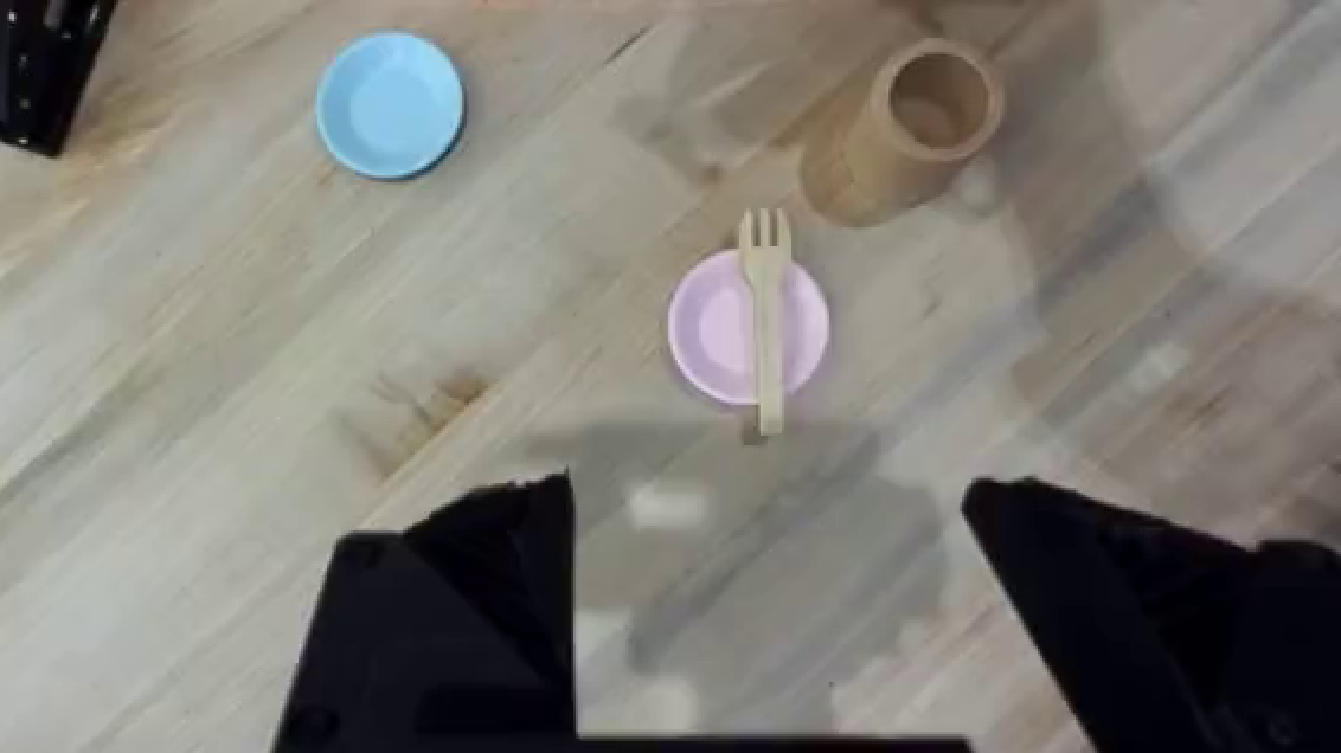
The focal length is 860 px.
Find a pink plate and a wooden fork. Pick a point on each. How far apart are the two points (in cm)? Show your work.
Pink plate: at (714, 337), depth ≈ 44.0 cm
Wooden fork: at (764, 318), depth ≈ 43.3 cm
Offset across the image ≈ 2.5 cm
Depth offset = 44.0 - 43.3 = 0.7 cm
Straight-line distance = √(offset across the image² + depth offset²) = √(2.5² + 0.7²) = 2.6 cm
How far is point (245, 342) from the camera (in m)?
0.46
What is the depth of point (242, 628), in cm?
44.9
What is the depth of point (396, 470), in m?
0.45
